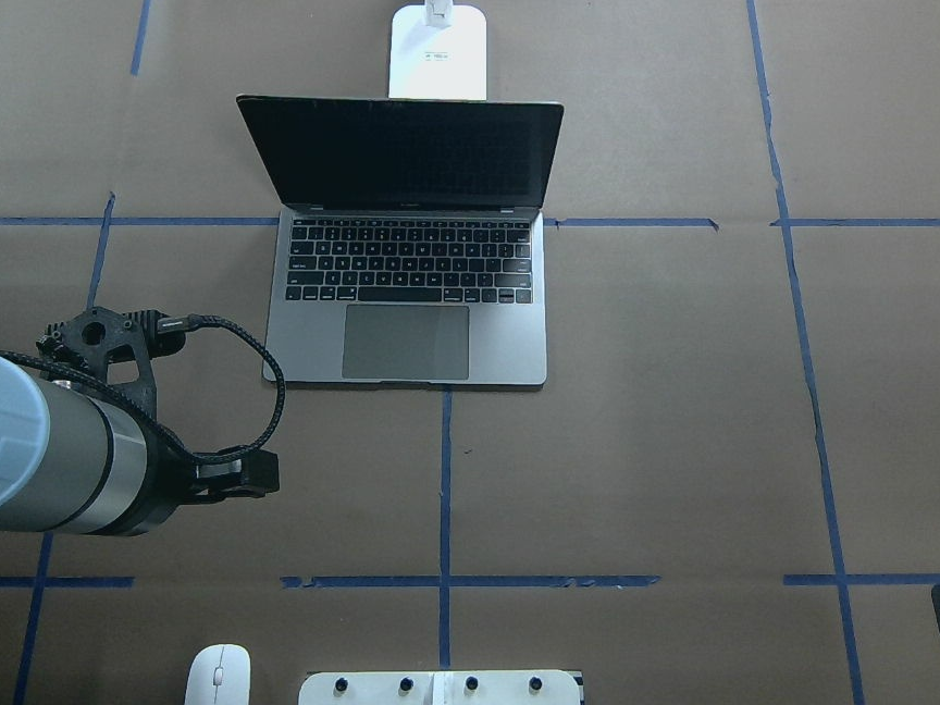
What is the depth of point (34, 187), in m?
0.907
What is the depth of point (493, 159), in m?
0.923
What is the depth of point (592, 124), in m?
0.946
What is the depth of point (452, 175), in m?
0.905
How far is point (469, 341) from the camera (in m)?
0.836
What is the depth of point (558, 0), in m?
1.019
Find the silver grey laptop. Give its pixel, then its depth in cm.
(410, 244), 87.7 cm
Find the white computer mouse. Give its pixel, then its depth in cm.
(219, 672), 70.5 cm
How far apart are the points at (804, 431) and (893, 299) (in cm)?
19.4
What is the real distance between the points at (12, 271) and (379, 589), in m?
0.549
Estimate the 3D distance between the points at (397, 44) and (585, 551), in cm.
64.6
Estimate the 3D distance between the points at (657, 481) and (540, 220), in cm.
32.2
